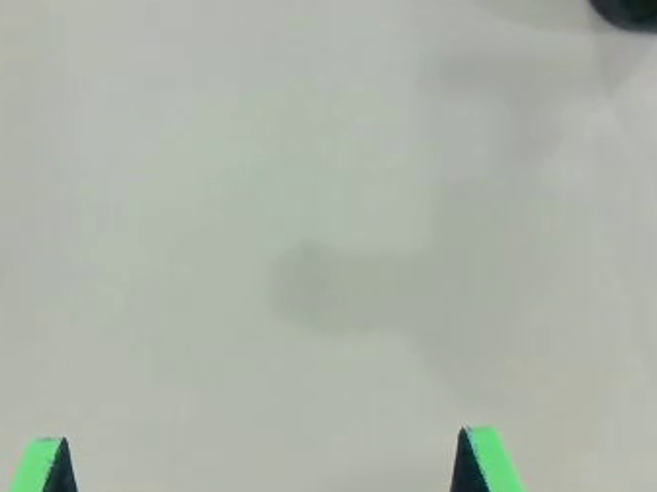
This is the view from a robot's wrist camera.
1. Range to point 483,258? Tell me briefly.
Depth: 345 mm.
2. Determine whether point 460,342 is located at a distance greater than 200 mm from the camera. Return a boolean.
true
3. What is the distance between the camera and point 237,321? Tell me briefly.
The depth is 350 mm.
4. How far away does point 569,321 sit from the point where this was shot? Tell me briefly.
I'd estimate 351 mm.
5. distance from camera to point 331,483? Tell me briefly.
Depth: 366 mm.
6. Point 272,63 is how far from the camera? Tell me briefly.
The camera is 328 mm from point 272,63.
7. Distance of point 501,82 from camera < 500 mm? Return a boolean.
true
